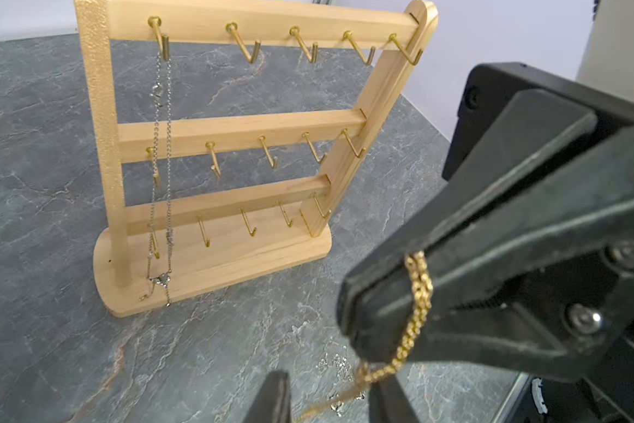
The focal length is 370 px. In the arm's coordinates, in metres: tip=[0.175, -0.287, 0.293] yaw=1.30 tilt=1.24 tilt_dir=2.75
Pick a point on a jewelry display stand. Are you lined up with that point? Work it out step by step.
Jewelry display stand: at (238, 129)
Spot straight below the gripper: (323, 389)
Offset right in the image ≈ -0.036 m
Offset up in the image ≈ 0.188 m
Image right, in the arm's axes = (cos(yaw), sin(yaw)) = (cos(1.30), sin(1.30)) = (0.267, 0.964)
Image up, in the arm's axes = (-sin(yaw), cos(yaw)) = (-0.964, 0.267)
Move = offset right × image right + offset up × image up = -0.036 × (0.267, 0.964) + 0.188 × (-0.964, 0.267) = (-0.191, 0.015) m
Target = tip + move = (0.175, -0.287) + (-0.191, 0.015) = (-0.016, -0.272) m
Distance to move = √((-0.191)² + 0.015²) = 0.192 m
Lined up (within 0.02 m)? 0.192 ≥ 0.02, so no
